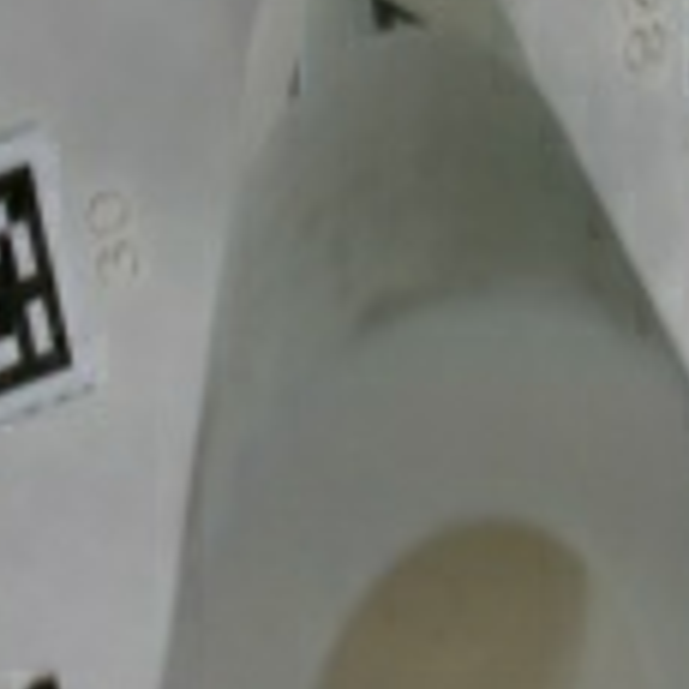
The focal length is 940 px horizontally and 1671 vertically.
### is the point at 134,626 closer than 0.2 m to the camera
Yes.

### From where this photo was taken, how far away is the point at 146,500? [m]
0.159 m.

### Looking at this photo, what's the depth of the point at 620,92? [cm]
14.7 cm.

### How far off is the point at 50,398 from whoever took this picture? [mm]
154 mm.

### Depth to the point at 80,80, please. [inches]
5.6 in.

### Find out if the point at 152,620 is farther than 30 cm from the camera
No.

